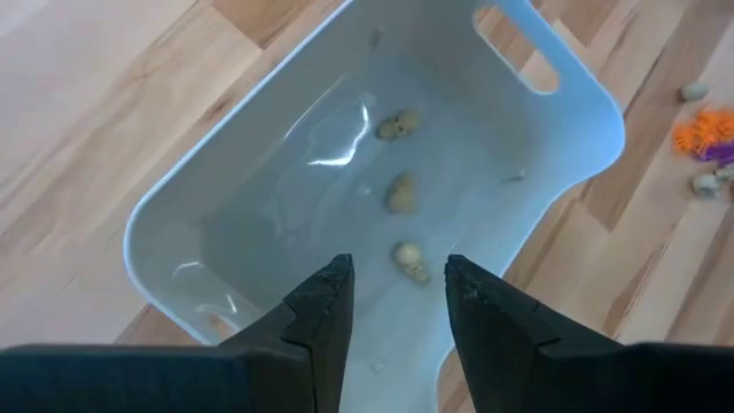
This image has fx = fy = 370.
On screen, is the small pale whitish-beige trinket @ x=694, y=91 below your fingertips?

No.

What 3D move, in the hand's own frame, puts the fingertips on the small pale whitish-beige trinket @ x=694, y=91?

It's 260 mm to the right, 44 mm up and 226 mm forward in the gripper's frame.

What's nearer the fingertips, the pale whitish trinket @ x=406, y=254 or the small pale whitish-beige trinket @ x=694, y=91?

That's the pale whitish trinket.

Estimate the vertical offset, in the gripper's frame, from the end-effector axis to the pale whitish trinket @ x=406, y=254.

In the tool frame, the vertical correction needed to align with the pale whitish trinket @ x=406, y=254 is 47 mm down.

